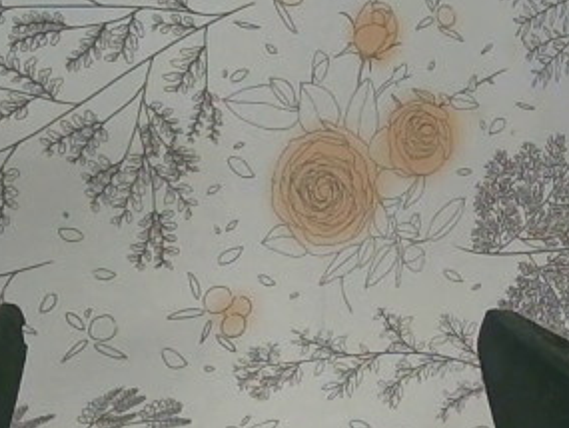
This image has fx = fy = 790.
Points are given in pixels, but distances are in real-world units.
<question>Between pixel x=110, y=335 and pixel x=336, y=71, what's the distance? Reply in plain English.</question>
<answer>Around 11.2 cm, point to point.</answer>
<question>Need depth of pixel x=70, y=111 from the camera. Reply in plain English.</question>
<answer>It's 22.5 cm away.</answer>
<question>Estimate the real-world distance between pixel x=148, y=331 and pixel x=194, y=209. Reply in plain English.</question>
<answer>It comes to 4.0 cm.</answer>
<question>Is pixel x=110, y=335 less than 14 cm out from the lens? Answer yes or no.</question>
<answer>no</answer>
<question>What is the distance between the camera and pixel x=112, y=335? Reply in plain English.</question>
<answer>23.1 cm, roughly.</answer>
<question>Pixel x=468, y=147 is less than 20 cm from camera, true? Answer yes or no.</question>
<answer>no</answer>
